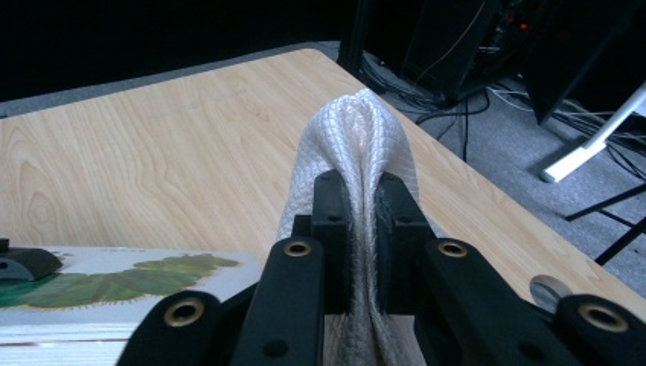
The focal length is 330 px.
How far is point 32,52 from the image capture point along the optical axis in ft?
3.300

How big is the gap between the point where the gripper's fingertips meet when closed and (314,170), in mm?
21

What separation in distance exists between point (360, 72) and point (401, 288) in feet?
5.380

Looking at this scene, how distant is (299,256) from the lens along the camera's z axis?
0.068 m

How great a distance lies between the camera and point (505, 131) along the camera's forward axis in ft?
5.146

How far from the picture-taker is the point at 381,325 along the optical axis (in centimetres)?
8.0

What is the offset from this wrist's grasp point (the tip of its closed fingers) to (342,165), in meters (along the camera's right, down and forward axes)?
(-0.003, -0.012, -0.009)

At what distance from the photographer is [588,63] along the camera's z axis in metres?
1.244

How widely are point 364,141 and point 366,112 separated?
1.7 centimetres

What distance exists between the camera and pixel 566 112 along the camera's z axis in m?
1.692

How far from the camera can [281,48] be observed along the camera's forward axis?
4.988 ft

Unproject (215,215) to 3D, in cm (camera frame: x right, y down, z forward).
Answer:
(-11.6, 3.6, 36.0)

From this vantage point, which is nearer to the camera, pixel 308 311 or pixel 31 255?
pixel 308 311

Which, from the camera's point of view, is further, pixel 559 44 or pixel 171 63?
pixel 559 44

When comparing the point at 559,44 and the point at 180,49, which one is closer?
the point at 180,49

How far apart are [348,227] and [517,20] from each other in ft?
6.486

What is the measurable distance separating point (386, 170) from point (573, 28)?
1778 millimetres

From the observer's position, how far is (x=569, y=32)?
1417mm

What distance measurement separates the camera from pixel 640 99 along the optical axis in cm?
131.5

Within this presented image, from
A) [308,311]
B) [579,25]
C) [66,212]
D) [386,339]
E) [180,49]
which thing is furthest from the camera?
[579,25]

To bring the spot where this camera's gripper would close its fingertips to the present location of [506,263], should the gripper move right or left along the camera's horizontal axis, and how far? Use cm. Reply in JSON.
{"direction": "right", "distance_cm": 19.3}

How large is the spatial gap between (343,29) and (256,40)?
382mm

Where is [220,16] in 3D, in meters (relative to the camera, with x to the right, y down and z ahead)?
(-0.374, -0.609, 1.205)

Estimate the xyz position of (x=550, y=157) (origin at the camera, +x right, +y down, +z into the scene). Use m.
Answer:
(1.028, -0.110, 1.479)

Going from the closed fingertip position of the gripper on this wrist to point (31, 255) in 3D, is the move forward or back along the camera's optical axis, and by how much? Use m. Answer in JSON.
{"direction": "forward", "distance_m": 0.026}

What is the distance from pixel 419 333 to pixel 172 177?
0.374 meters

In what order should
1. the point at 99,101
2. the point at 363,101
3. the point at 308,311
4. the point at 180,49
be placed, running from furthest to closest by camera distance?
1. the point at 180,49
2. the point at 99,101
3. the point at 363,101
4. the point at 308,311
